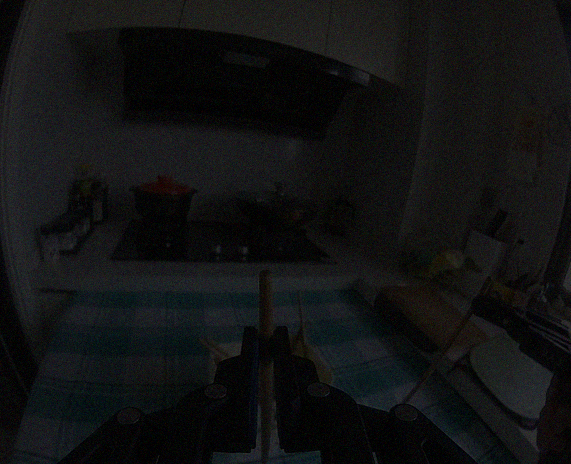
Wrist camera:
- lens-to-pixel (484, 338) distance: 608 mm.
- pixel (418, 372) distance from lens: 569 mm.
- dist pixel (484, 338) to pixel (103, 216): 1430 mm.
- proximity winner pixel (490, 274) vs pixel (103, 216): Pixel (490, 274).
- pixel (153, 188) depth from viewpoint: 862 mm.
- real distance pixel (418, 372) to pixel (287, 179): 1042 mm.
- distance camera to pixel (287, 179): 1371 mm.
